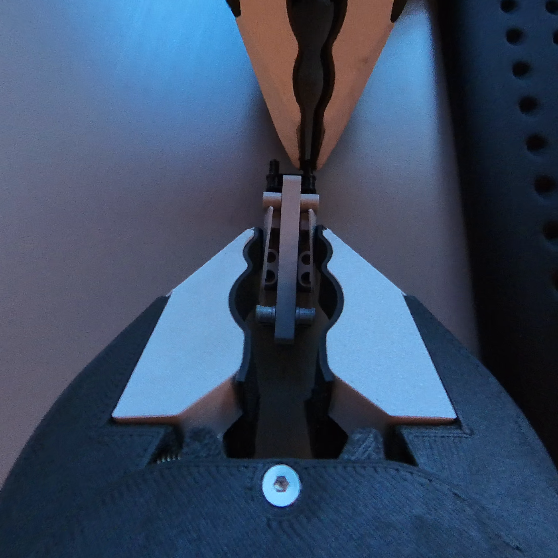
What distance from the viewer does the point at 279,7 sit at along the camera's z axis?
11.5 cm

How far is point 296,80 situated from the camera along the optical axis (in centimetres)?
13.3

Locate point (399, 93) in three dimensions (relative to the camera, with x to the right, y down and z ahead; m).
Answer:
(0.068, -0.104, 0.170)

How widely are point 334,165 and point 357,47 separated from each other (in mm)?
53

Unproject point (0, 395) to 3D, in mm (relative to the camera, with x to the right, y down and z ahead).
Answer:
(-115, 47, 143)

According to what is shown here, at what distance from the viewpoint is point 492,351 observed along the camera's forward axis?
13.2 centimetres

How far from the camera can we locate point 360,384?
0.070 meters

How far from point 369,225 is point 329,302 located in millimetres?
67

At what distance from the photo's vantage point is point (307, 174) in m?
0.143

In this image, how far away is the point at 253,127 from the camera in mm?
168

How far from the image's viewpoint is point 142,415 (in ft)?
0.220

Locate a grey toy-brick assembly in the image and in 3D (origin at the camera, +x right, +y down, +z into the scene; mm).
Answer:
(288, 251), at (5, -12, 130)

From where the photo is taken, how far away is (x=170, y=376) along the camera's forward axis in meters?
0.074
